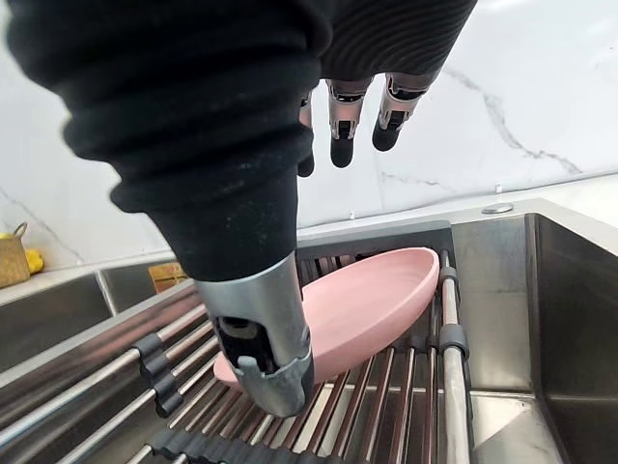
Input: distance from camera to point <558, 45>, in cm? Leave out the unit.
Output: 31.5
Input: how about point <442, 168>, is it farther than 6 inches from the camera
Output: Yes.
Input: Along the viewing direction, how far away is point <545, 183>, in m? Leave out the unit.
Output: 0.367
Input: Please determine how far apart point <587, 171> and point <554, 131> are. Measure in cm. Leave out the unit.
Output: 6.4
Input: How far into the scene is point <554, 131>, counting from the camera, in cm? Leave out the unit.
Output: 34.4
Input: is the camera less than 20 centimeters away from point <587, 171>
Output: No.
